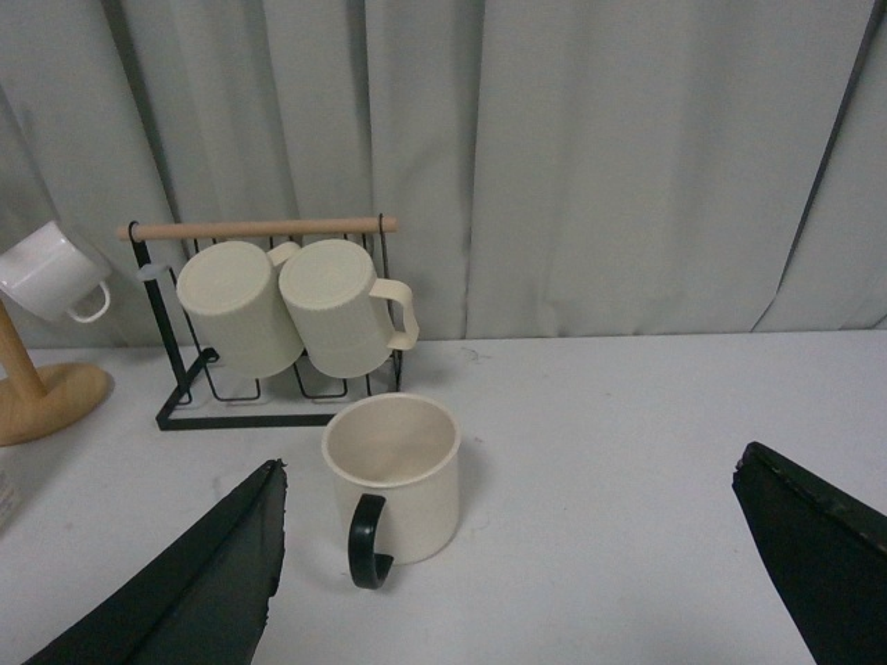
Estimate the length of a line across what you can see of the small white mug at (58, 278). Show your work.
Real size ~ 10.3 cm
Endpoints: (14, 247), (104, 311)
Size in the image = sqrt((104 - 14)**2 + (311 - 247)**2) = 110 px
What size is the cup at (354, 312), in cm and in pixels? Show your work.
Real size ~ 11.8 cm
Endpoints: (323, 241), (379, 366)
Size in the image = sqrt((379 - 323)**2 + (366 - 241)**2) = 137 px
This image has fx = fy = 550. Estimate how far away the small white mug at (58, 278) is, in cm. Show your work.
Depth = focal length * real size / size in the image = 550 * 10.3 / 110 = 51.5 cm
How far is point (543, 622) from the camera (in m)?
0.347
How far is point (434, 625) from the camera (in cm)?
34.8
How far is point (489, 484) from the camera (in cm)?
45.0
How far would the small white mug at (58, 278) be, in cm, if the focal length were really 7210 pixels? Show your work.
Depth = focal length * real size / size in the image = 7210 * 10.3 / 110 = 675.1 cm
